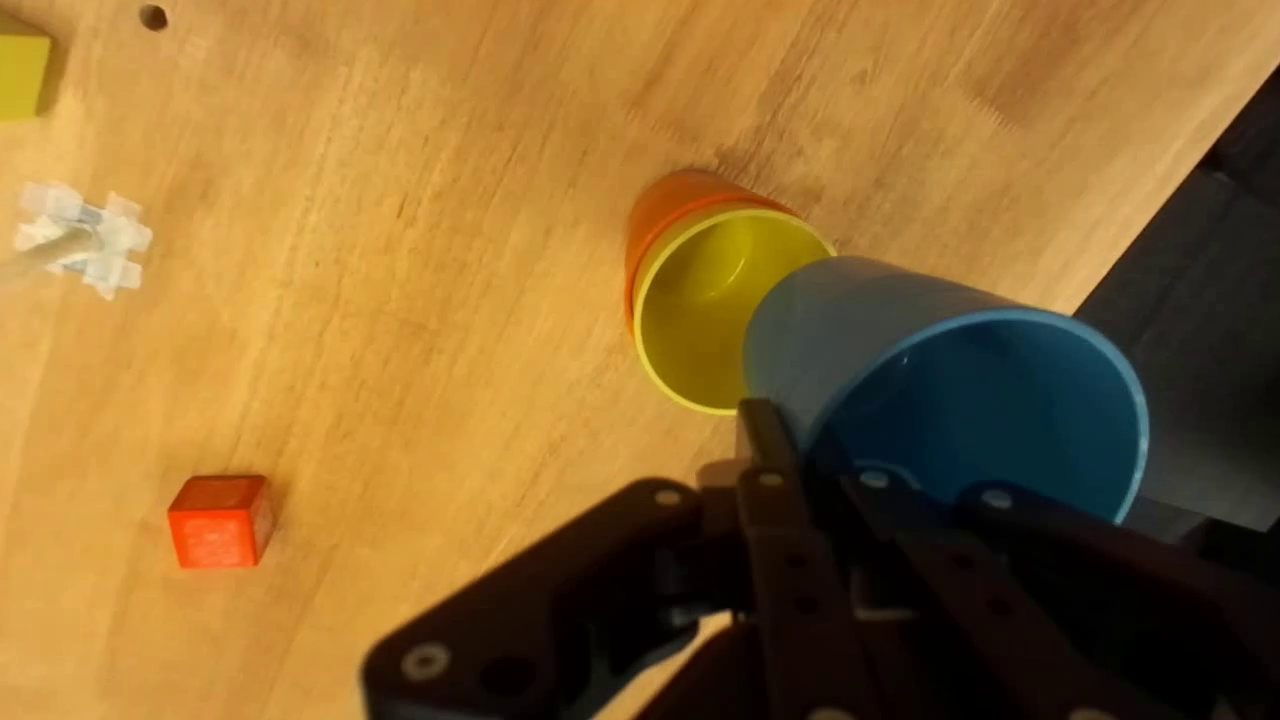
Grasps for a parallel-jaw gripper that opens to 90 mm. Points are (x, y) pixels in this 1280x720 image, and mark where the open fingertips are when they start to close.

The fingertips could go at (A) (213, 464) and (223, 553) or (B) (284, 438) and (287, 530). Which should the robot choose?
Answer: A

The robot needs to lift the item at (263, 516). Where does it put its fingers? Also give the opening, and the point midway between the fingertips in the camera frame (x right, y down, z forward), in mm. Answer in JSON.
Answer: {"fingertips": [[158, 536], [312, 521]], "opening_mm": 76, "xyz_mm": [-213, 86, 383]}

